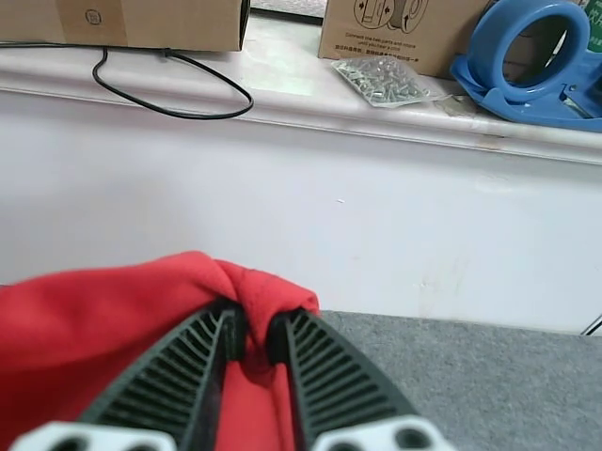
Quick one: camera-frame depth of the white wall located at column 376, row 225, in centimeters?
Its depth is about 44.4 cm.
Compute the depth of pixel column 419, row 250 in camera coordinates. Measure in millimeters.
Approximately 465 mm.
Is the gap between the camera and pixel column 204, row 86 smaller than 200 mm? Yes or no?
no
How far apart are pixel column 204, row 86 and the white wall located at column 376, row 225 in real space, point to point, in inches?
~8.6 in
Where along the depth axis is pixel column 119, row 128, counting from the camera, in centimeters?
That's 37.2 cm.
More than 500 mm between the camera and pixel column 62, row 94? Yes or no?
no
